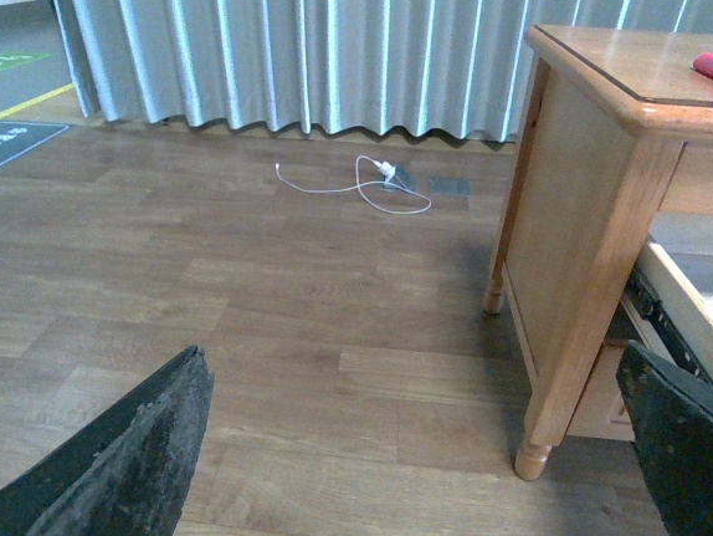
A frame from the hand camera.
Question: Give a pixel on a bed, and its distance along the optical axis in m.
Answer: I can't see the bed here.

Question: Find the floor and give the pixel.
Answer: 275,311

Question: Could you check which is nearer to the camera, the surface at 318,128 or the surface at 436,183? Use a full sentence.
Answer: Between the surface at 318,128 and the surface at 436,183, the one closer to the camera is the surface at 436,183.

